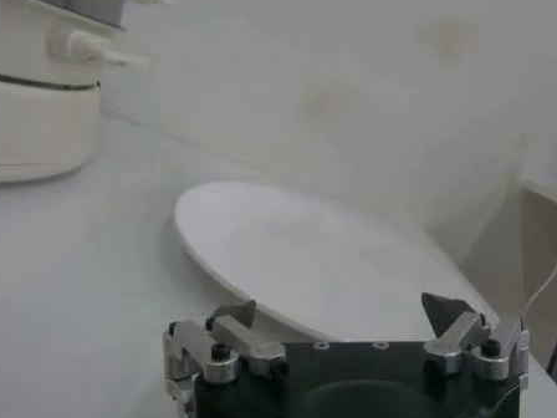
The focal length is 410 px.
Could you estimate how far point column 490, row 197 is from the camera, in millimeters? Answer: 720
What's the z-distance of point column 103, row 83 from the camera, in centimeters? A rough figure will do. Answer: 69
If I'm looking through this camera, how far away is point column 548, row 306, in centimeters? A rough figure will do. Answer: 72
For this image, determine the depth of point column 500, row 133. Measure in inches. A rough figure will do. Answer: 27
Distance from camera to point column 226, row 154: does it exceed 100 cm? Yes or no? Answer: No.
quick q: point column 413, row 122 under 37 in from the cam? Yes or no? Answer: Yes.
